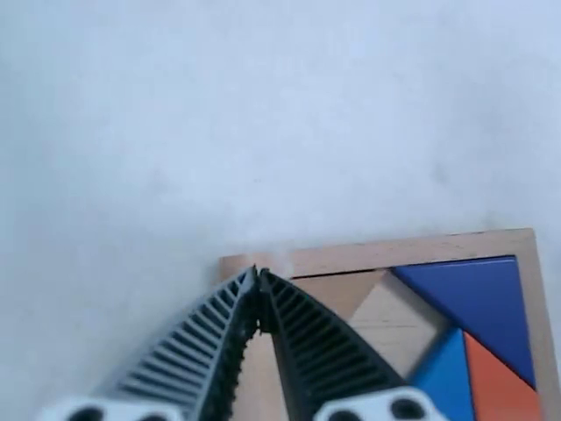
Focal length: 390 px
The distance separating the surface at (116, 216) and the surface at (478, 392) is roughly 6 in.
The estimated depth of the surface at (21, 132) from the camera is 6 in.
The z-distance from the camera to the surface at (10, 58) is 6 in.
The distance from the camera to the surface at (439, 278) comes out to 6 in.
The estimated depth of the surface at (137, 67) from the camera is 6 in.
A string stretched from the surface at (21, 132) to the surface at (137, 67) would measure 2 in.
The surface at (478, 392) and the surface at (412, 119) differ in depth, and the closer of them is the surface at (478, 392).
